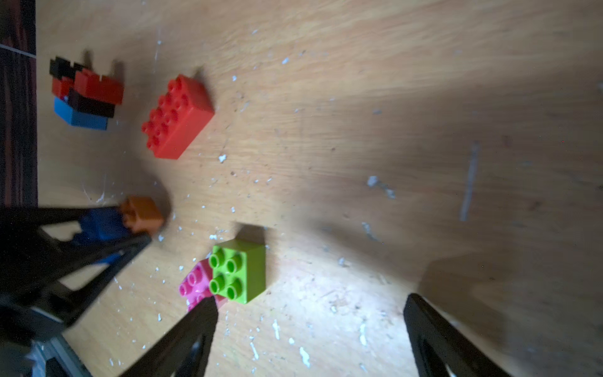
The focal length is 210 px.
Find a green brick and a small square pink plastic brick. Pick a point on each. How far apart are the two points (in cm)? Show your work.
Green brick: at (241, 281), depth ≈ 13.4 cm
Small square pink plastic brick: at (193, 288), depth ≈ 15.8 cm
Gap across the image ≈ 4.6 cm
Depth gap = 15.8 - 13.4 = 2.4 cm
Straight-line distance = √(gap across the image² + depth gap²) = √(4.6² + 2.4²) = 5.2 cm
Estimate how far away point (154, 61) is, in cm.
21.3
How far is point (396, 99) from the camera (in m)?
0.107
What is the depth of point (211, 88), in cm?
17.2
